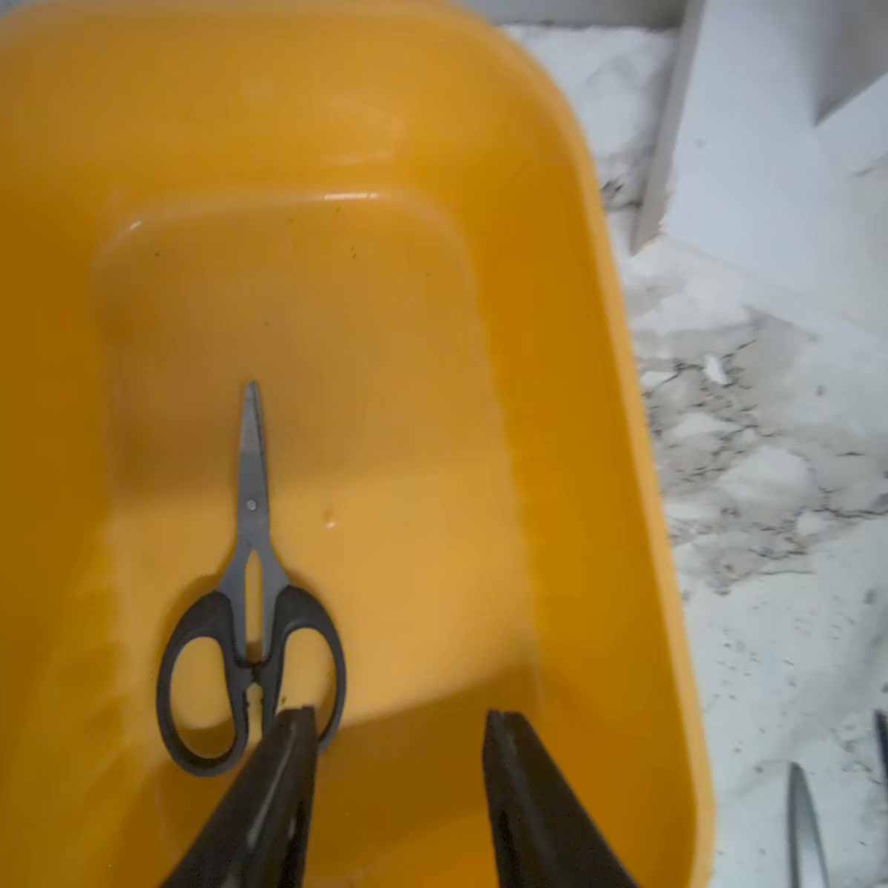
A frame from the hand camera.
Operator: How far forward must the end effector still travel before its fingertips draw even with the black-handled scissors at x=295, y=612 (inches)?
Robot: 2.6 inches forward.
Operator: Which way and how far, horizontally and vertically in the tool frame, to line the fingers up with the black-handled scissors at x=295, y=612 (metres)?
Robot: Move the gripper 0.034 metres left and 0.035 metres down.
